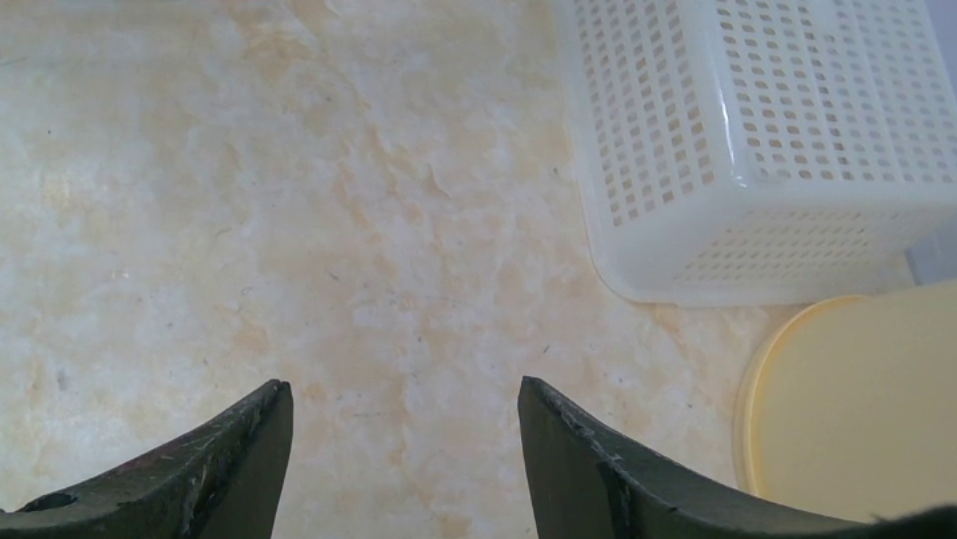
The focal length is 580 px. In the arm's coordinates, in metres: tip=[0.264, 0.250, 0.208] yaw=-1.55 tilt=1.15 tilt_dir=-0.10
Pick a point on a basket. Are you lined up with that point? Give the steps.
Basket: at (771, 143)
Going straight down, the gripper lands at: (320, 435)
Offset right in the image ~ 0.234 m
Offset up in the image ~ 0.160 m
Image right, in the arm's axes = (cos(yaw), sin(yaw)) = (cos(-1.55), sin(-1.55)) = (0.021, -1.000)
Image up, in the arm's axes = (-sin(yaw), cos(yaw)) = (1.000, 0.021)
Move = offset right * image right + offset up * image up = 0.234 * (0.021, -1.000) + 0.160 * (1.000, 0.021) = (0.165, -0.231) m
Target = tip + move = (0.264, 0.250) + (0.165, -0.231) = (0.429, 0.019) m
Distance to move = sqrt(0.165**2 + (-0.231)**2) = 0.284 m
Lined up (within 0.02 m)? 0.284 >= 0.02, so no
